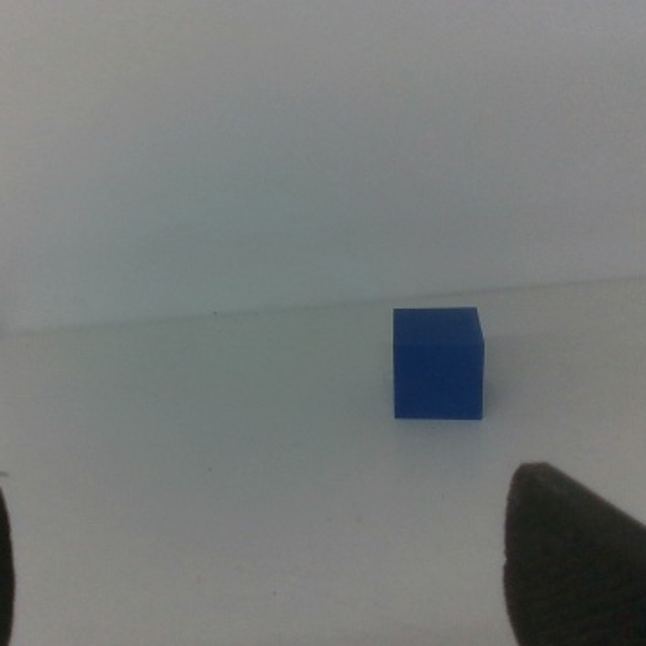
What lateral correction lines the TCP up with the blue cube located at (x=436, y=332)? Answer in centimeters.
=> 11.8 to the right
fingertips to the blue cube located at (x=436, y=332), forward component along the gripper's axis only? Answer in centimeters. Digits only.
=> 34.3
